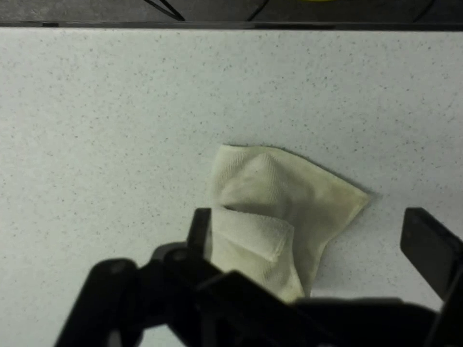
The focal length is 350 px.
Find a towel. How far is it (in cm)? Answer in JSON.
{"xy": [285, 205], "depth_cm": 32.1}
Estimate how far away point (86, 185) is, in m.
0.358
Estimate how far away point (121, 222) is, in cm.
37.5
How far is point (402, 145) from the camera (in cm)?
31.1
